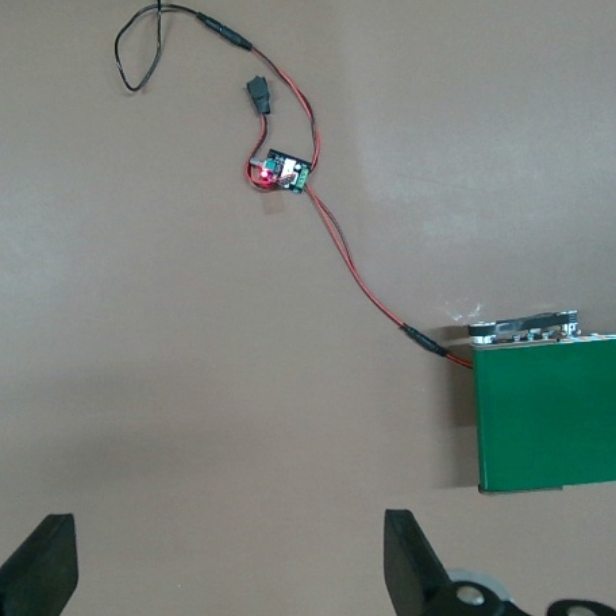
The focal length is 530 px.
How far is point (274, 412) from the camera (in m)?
0.606
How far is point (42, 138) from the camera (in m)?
0.580
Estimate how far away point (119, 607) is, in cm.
63.6
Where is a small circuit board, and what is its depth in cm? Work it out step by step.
Pixel: (281, 170)
Edges: (261, 164), (306, 180)
Span in the image = sqrt((306 - 261)**2 + (180 - 164)**2) = 48 px
Physical span ~ 5.1 cm
Distance from the camera = focal length * physical span / span in the image = 530 * 5.1 / 48 = 56.3 cm
